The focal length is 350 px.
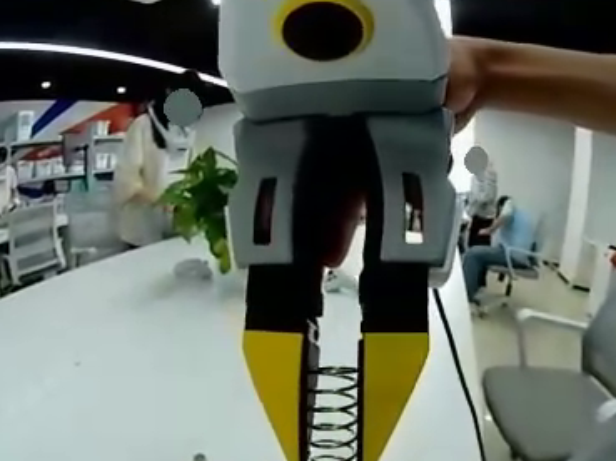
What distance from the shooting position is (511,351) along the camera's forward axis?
6.886 ft

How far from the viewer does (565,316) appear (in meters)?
2.746

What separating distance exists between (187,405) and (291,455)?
36.3cm

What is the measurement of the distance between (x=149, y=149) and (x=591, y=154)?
16.683ft

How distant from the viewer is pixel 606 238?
11.441 feet

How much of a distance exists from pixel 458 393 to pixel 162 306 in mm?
619

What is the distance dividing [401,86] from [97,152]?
596.3cm

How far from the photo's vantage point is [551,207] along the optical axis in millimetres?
4522

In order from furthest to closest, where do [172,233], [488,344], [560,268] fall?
1. [560,268]
2. [488,344]
3. [172,233]

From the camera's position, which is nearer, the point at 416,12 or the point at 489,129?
the point at 416,12

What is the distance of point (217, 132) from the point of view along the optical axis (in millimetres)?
6261

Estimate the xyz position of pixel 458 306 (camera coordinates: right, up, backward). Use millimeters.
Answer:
(360, -172, -775)

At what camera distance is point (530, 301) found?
10.373 feet

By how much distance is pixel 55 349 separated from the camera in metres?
0.500

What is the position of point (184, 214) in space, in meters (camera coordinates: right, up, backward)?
(-0.289, 0.047, -0.798)

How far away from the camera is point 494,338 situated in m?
2.315

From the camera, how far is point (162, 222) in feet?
4.968

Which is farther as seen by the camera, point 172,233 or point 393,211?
point 172,233

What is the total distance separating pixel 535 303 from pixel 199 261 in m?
3.475

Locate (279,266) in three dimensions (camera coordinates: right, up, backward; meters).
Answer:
(-0.009, -0.012, -0.117)

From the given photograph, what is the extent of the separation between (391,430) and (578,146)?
218.16 inches

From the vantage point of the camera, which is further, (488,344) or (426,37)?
(488,344)

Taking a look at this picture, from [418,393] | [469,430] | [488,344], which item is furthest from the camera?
[488,344]
